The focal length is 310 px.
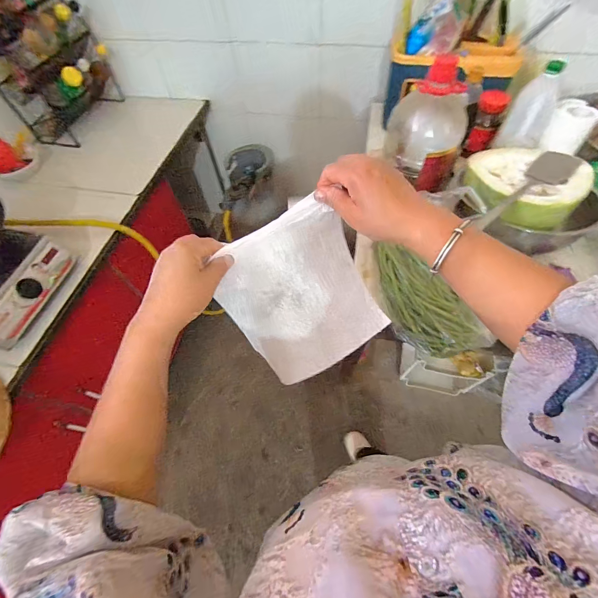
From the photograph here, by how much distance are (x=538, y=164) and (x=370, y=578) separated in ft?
2.711

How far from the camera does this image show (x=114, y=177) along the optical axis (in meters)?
1.353

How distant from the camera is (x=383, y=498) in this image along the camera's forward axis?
25.4 cm

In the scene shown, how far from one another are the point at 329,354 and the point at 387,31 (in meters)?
1.172

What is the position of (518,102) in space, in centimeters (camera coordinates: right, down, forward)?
(56.6, -50.8, 79.1)

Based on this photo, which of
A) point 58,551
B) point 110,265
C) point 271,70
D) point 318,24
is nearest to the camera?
point 58,551

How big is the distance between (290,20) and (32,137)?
105.5cm

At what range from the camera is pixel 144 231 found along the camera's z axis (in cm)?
109.4

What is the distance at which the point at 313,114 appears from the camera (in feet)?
4.081

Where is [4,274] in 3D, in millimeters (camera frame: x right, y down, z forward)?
(-744, -61, 775)

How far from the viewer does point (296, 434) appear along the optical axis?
134.2 cm

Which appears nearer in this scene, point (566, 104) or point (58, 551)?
point (58, 551)

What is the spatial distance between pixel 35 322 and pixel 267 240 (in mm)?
787

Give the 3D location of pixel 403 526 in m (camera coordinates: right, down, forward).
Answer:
(0.075, 0.164, 0.221)

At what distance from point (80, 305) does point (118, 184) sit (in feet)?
2.460

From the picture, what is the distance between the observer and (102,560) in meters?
0.231

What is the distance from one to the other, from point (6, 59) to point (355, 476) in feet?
5.142

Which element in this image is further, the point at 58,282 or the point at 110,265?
the point at 110,265

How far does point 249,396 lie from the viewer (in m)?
1.413

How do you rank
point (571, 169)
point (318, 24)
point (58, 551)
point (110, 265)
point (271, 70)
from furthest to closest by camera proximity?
point (271, 70)
point (318, 24)
point (110, 265)
point (571, 169)
point (58, 551)

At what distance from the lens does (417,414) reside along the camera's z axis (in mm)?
1346

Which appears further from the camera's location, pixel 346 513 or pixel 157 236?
pixel 157 236

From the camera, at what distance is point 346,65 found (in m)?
1.139
